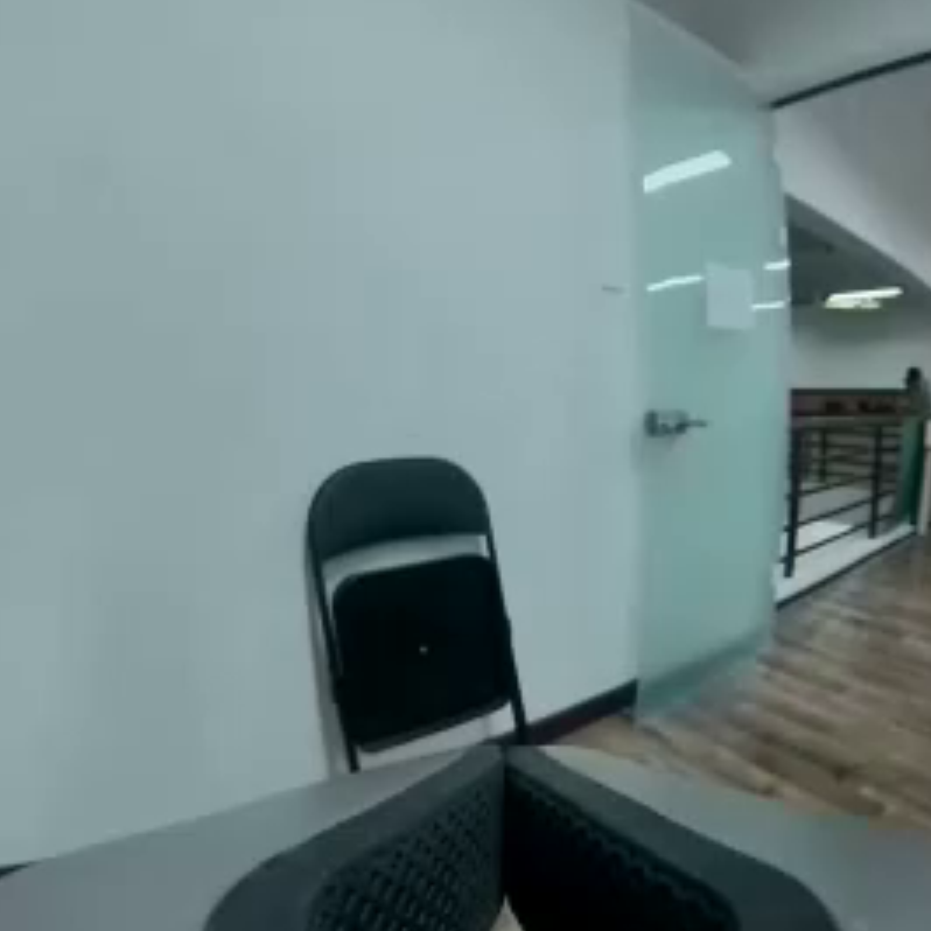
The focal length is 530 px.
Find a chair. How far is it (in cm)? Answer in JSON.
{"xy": [418, 617], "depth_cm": 117.9}
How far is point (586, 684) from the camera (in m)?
1.678
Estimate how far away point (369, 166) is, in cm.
108.3
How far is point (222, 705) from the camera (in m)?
1.082
